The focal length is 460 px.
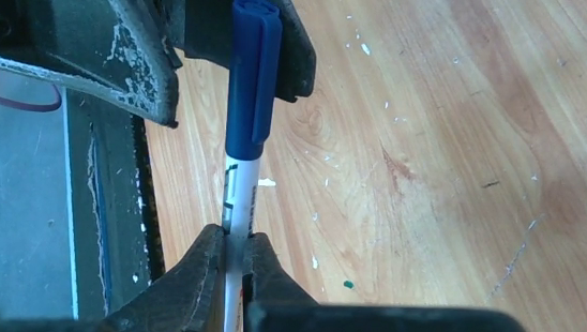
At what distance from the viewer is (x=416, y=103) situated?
0.243m

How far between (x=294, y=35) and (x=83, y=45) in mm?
58

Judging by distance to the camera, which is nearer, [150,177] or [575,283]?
[575,283]

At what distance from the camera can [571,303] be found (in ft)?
0.607

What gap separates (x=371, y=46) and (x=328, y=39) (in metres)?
0.033

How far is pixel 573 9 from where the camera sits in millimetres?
206

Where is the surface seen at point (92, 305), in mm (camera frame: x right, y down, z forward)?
(-186, 129, 406)

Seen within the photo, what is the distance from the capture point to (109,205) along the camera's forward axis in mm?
420

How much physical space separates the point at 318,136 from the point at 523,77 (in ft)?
0.365

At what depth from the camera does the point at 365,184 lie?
253 mm

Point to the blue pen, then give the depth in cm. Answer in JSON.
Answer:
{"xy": [239, 197], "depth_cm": 11.9}

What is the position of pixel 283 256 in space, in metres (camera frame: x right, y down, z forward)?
(-0.007, 0.055, 0.280)

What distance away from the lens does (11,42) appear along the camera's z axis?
13.3 cm

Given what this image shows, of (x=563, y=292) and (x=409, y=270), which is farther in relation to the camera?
(x=409, y=270)

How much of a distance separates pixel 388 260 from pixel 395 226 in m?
0.018

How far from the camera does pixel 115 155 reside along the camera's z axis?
43.1 centimetres

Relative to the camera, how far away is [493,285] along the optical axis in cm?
20.4

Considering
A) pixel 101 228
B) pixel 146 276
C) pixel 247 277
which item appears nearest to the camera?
pixel 247 277
